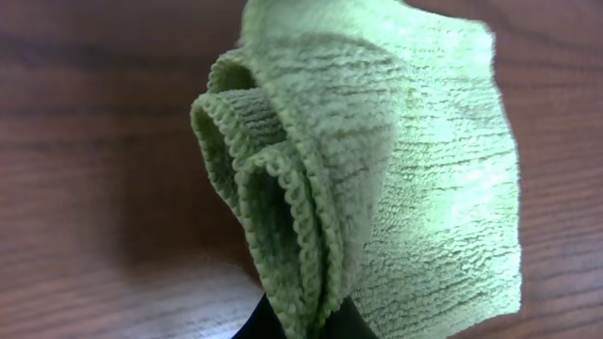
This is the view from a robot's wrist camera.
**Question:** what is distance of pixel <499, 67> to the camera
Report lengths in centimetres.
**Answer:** 18.3 centimeters.

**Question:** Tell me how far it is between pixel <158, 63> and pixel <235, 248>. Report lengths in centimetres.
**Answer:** 8.9 centimeters.

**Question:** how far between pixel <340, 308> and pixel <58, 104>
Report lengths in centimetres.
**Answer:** 13.5 centimeters.

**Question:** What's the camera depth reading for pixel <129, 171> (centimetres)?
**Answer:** 12.9 centimeters.

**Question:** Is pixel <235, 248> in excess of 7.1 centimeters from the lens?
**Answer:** Yep.

